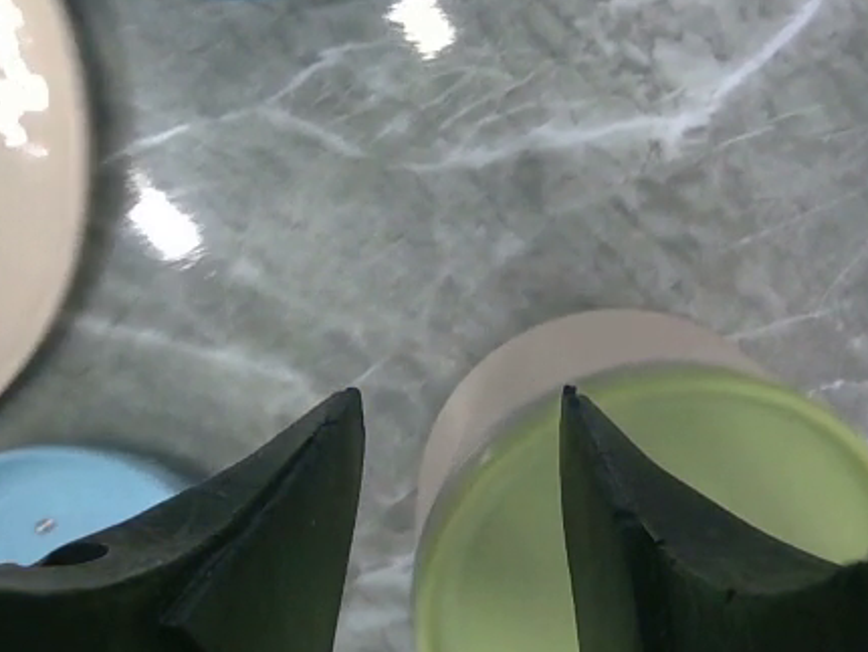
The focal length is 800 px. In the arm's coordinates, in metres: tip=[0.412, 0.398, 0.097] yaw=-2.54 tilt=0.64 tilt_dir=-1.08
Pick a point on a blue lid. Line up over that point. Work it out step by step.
Blue lid: pixel (11, 507)
Going straight down, the gripper lands at: (448, 307)
Gap right in the image: about -0.130 m
Gap up in the image: about -0.056 m
Image right, in the arm's axes = (cos(yaw), sin(yaw)) = (cos(-2.54), sin(-2.54)) = (-0.824, -0.566)
Image up, in the arm's axes = (-sin(yaw), cos(yaw)) = (0.566, -0.824)
Move = gap right * image right + gap up * image up = -0.130 * (-0.824, -0.566) + (-0.056) * (0.566, -0.824) = (0.075, 0.120) m
New position = tip + move = (0.412, 0.398) + (0.075, 0.120) = (0.487, 0.518) m
Length of the move = sqrt(0.075^2 + 0.120^2) = 0.142 m
Lined up already (within 0.02 m)? 0.142 >= 0.02, so no
